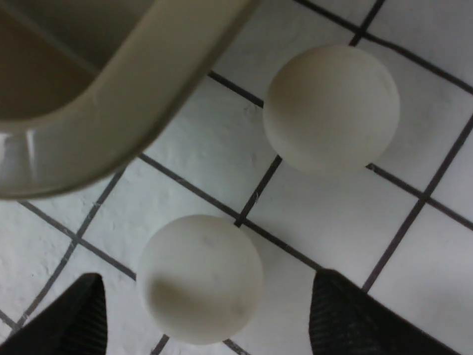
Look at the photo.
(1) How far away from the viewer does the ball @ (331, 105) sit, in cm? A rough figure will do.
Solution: The camera is 13cm from the ball @ (331, 105).
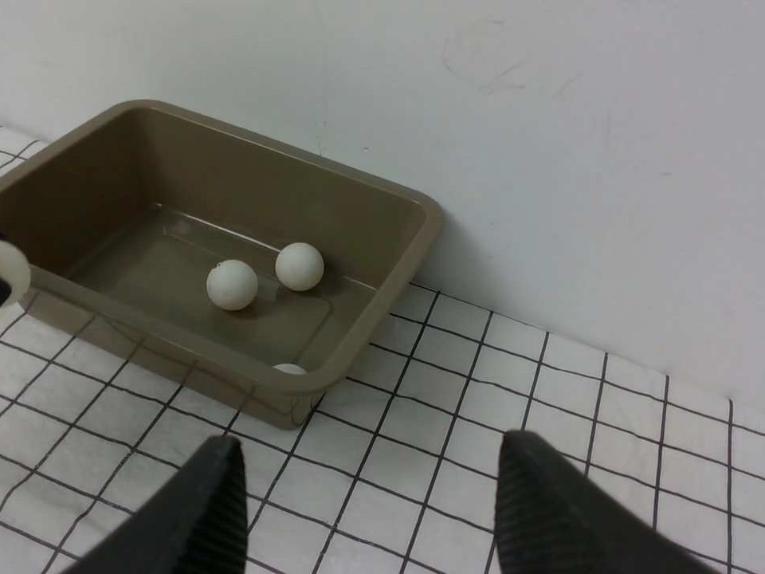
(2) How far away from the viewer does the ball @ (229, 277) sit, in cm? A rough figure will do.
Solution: The camera is 56cm from the ball @ (229, 277).
